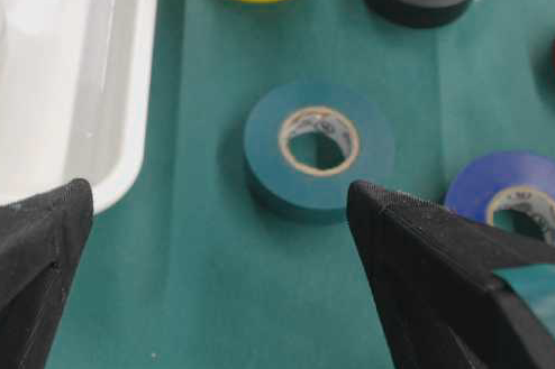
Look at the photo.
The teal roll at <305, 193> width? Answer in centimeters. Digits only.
6.9
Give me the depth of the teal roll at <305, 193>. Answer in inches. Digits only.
12.6
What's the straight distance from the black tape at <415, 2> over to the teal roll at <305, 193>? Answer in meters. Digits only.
0.129
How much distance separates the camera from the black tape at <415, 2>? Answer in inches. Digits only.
14.7
